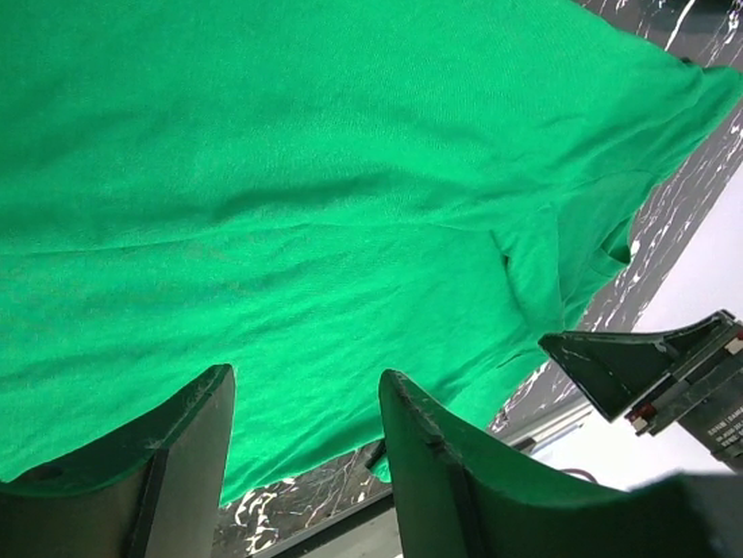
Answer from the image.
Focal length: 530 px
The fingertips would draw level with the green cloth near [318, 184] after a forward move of 105mm.
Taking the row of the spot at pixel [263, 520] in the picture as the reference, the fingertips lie above it.
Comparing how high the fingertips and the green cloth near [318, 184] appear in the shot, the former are lower.
